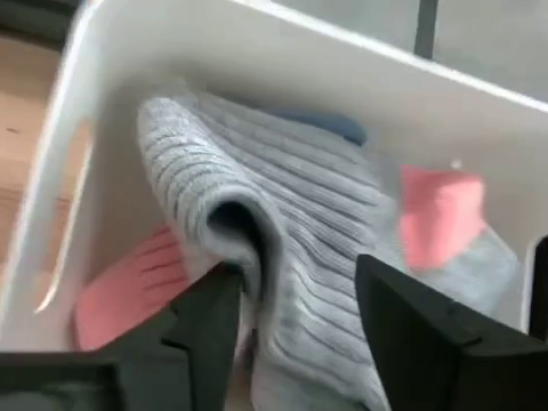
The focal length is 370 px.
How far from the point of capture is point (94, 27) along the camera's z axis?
0.340 ft

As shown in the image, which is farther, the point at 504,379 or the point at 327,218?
the point at 327,218

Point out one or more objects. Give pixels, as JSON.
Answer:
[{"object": "small white bin", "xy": [67, 148]}]

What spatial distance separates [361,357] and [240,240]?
5.3 cm

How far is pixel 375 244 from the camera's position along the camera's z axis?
0.407 ft

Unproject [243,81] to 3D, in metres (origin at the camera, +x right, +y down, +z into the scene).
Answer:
(-0.011, -0.046, 0.137)

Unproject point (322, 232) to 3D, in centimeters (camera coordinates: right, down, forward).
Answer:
(1.6, 0.9, 12.1)

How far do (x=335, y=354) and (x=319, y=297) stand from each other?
0.018m

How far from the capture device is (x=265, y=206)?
111 mm

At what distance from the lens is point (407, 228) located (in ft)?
0.448

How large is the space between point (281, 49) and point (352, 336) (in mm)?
94

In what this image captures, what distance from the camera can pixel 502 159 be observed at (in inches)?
6.39

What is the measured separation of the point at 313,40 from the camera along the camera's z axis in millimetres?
116

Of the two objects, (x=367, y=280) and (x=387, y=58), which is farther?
(x=387, y=58)

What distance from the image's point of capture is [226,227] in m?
0.107

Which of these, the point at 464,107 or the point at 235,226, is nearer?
the point at 235,226

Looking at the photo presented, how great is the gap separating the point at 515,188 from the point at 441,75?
0.075m

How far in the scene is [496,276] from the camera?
0.145 m
